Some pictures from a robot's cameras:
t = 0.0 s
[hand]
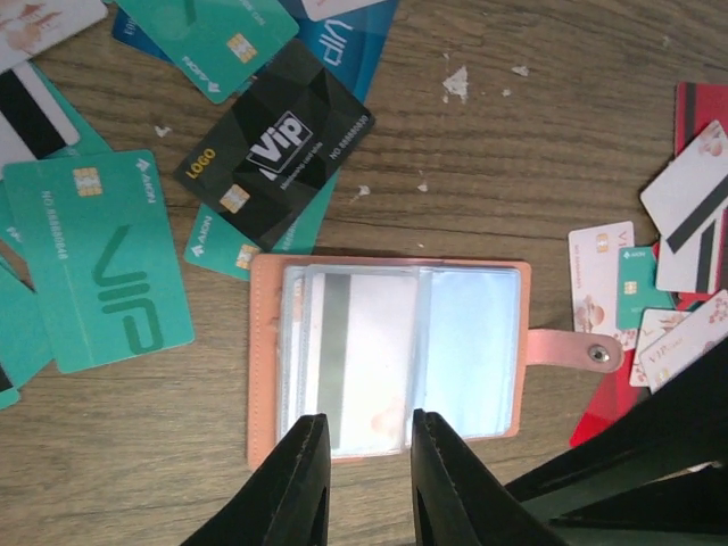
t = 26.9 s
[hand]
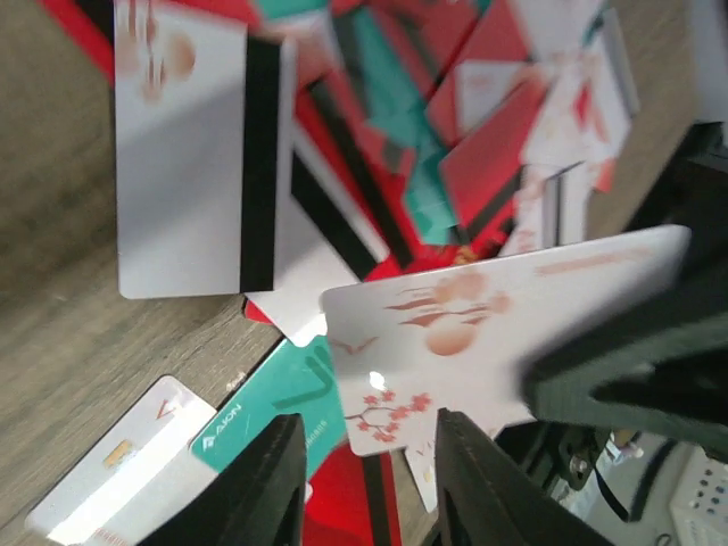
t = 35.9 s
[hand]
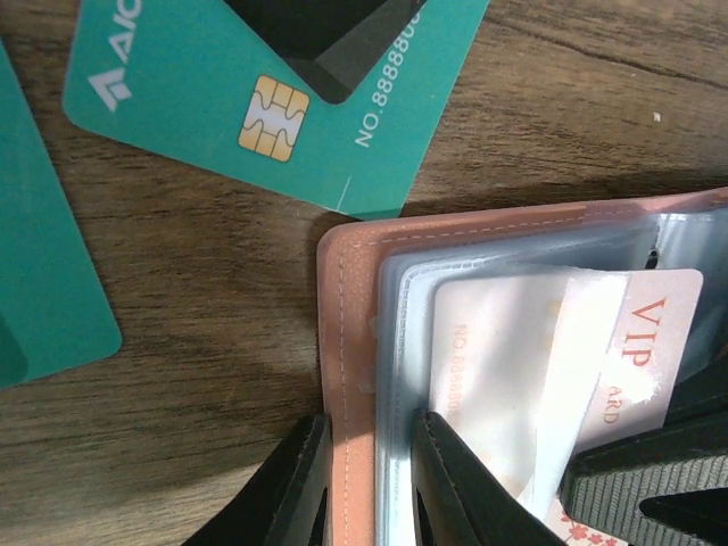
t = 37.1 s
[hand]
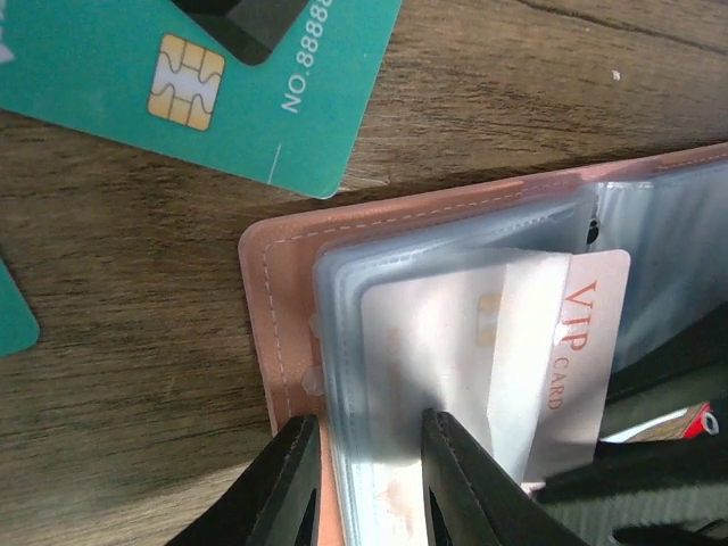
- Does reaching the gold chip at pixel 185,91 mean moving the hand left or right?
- Left, I think.
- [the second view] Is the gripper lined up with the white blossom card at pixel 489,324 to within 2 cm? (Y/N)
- N.
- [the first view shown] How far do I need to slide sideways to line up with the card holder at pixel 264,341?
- Estimate: 5.0 cm left.
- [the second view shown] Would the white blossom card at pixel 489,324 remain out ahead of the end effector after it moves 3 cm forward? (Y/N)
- N.
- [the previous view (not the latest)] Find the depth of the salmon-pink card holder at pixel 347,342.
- It's 8.6 cm away.
